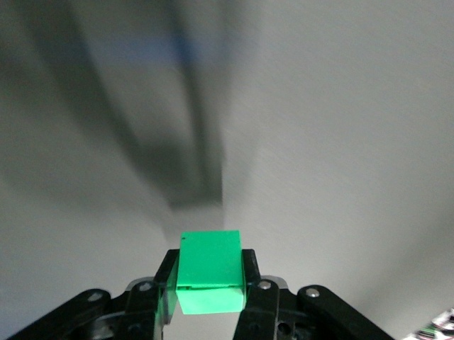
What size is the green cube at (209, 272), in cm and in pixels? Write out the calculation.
Real size ≈ 4.3 cm
Endpoints: (208, 232), (211, 313)
Size in pixels = √((211 - 208)² + (313 - 232)²) = 81 px
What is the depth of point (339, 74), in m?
0.13
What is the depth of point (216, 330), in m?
0.37
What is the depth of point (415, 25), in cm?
11.4
